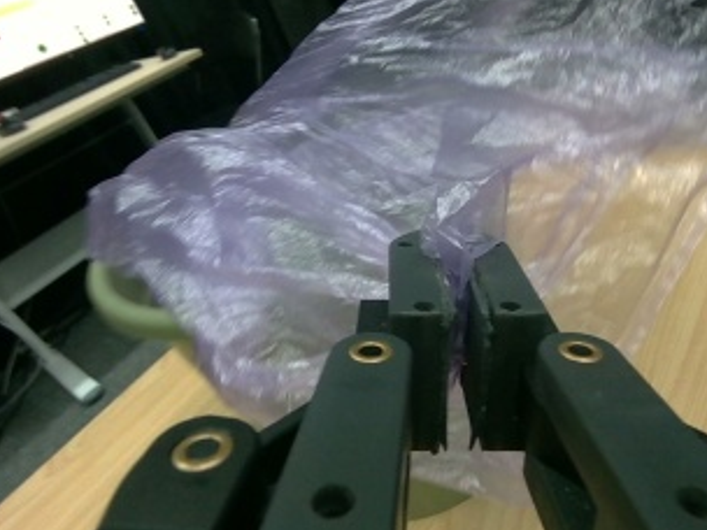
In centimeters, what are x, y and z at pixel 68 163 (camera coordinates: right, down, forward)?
(-101.6, -36.3, 191.8)

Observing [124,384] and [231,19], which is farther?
[231,19]

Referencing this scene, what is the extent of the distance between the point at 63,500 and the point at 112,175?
183.7cm

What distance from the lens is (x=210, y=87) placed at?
7.475 feet

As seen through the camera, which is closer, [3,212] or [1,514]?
[1,514]

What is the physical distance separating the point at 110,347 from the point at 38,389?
24.6 cm

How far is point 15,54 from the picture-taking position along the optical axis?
169.0 cm

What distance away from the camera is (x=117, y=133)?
2.018m

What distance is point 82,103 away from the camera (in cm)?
153.9

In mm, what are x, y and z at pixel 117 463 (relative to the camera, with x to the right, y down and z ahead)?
(-191, 163, 431)

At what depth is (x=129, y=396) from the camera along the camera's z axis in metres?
0.496

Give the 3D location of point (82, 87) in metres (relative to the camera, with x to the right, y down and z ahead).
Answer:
(-0.841, -0.557, 1.666)

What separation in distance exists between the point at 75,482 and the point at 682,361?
18.54 inches

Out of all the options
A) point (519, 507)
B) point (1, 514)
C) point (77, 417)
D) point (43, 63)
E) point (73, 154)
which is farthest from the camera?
point (73, 154)

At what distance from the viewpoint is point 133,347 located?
1.776m

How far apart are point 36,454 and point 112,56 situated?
1.358 m

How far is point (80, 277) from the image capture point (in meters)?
2.068

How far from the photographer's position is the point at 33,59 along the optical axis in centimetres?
172.8

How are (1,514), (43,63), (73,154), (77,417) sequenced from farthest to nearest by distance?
(73,154), (43,63), (77,417), (1,514)

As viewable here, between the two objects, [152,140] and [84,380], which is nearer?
[84,380]

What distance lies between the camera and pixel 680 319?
33.7 cm

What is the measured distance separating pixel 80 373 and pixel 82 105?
82.8 centimetres

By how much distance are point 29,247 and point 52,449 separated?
2.279 feet
